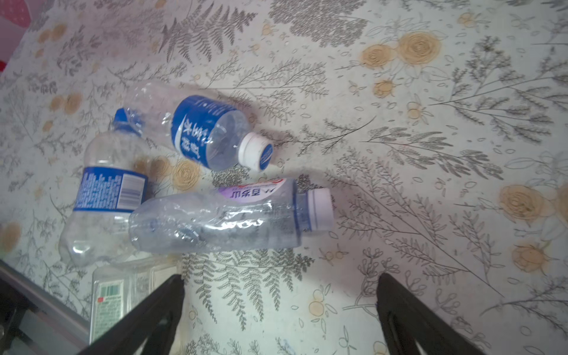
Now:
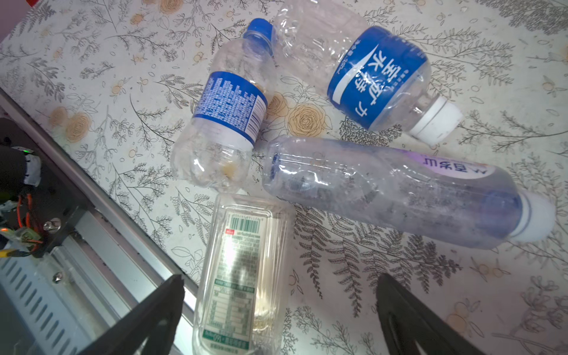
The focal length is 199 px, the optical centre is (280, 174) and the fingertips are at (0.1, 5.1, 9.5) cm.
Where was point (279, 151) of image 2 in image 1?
[134, 218]
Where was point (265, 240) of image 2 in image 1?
[125, 298]
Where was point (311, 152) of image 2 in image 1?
[153, 214]
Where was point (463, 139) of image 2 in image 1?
[300, 151]
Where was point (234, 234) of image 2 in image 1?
[103, 301]
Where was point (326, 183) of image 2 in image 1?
[167, 234]
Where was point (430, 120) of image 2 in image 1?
[243, 156]
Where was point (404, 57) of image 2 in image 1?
[204, 119]
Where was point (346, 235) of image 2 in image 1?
[227, 261]
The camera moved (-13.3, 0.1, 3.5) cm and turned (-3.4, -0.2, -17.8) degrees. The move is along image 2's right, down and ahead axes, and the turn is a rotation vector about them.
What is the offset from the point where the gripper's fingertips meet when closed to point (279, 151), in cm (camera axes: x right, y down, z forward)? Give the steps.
Match in image 1: (134, 218)
Lens distortion: small
Without the rotation = (134, 218) rotated by (3.4, 0.2, 17.8) degrees = (131, 160)
Shift in x = 131 - 279 = -148 px
Pixels from centre = 131 - 280 = -149 px
Depth = (focal length * move right - pixels from centre * move ahead) / shift = (199 * (-13.3) - (-149) * 3.5) / (-148) = (-2646.7 - (-521.5)) / (-148) = -2125.2 / (-148) = 14.4 cm
Right of the camera = (x - centre x) * depth / focal length = (279 - 280) * 14.4 / 199 = -0.1 cm
Down from the camera = (y - centre y) * depth / focal length = (151 - 174) * 14.4 / 199 = -1.7 cm
From the fingertips = (right, down, depth) - fingertips = (-0.1, -1.7, 14.4) - (0.1, 5.1, 9.5) = (-0.2, -6.8, 4.9) cm
Would closing now pinch that exact spot? no
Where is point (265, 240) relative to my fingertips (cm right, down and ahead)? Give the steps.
Match in image 1: (125, 298)
Lens distortion: small
Without the rotation = (125, 298) rotated by (3.4, 0.2, 17.8) degrees = (102, 231)
Shift in x = 102 - 265 = -163 px
Pixels from centre = 102 - 280 = -178 px
Depth = (focal length * move right - pixels from centre * move ahead) / shift = (199 * (-13.3) - (-178) * 3.5) / (-163) = (-2646.7 - (-623)) / (-163) = -2023.7 / (-163) = 12.4 cm
Right of the camera ≈ -1.0 cm
Down from the camera ≈ 3.8 cm
From the fingertips = (right, down, depth) - fingertips = (-1.0, 3.8, 12.4) - (0.1, 5.1, 9.5) = (-1.1, -1.3, 2.9) cm
Would closing now pinch that exact spot? no
